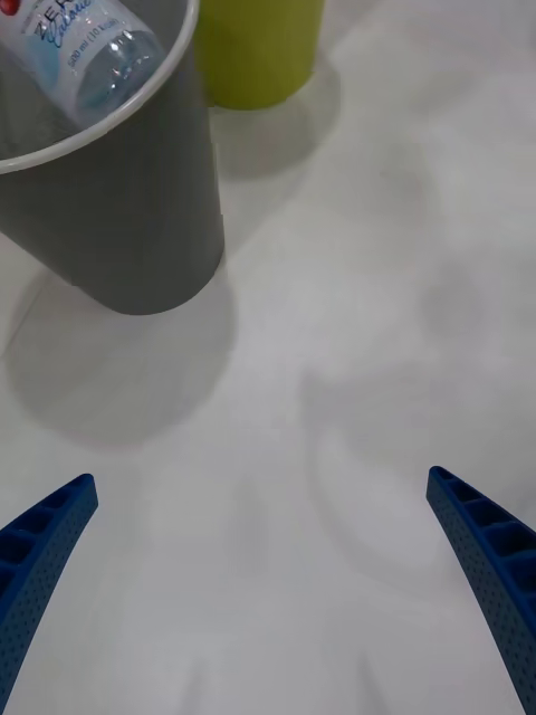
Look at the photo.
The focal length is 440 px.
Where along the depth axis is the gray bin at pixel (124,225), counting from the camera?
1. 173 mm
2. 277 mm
2. 277 mm
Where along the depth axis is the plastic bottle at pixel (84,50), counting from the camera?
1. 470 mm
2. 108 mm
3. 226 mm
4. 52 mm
3. 226 mm
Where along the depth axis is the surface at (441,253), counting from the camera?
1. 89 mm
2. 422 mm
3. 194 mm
2. 422 mm
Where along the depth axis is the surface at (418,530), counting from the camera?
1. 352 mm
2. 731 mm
1. 352 mm
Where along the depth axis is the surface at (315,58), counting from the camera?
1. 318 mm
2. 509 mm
2. 509 mm
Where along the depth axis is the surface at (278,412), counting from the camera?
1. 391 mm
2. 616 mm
1. 391 mm
